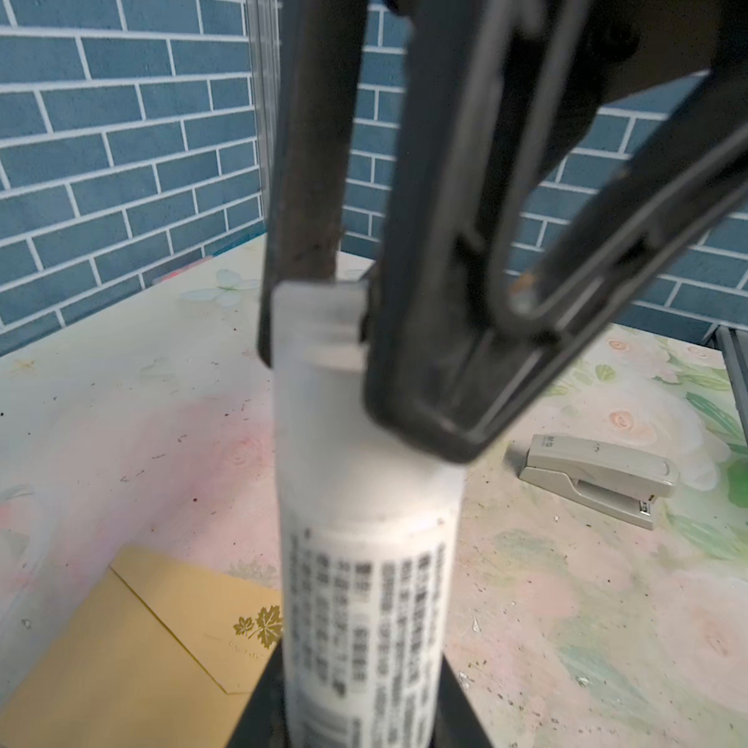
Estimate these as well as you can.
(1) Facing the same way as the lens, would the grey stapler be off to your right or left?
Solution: right
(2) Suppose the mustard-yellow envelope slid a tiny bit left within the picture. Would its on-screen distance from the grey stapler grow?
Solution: yes
